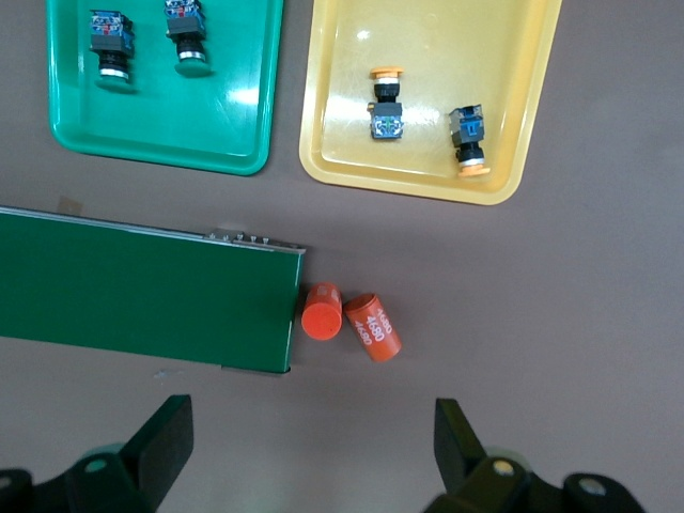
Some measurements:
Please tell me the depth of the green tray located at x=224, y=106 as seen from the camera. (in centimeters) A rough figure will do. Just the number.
49
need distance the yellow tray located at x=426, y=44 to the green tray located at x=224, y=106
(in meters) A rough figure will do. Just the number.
0.25
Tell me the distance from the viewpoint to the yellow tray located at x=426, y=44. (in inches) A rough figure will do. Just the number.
19
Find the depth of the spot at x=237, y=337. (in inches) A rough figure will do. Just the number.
19
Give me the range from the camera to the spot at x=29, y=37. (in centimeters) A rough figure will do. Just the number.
47
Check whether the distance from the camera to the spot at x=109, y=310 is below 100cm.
yep
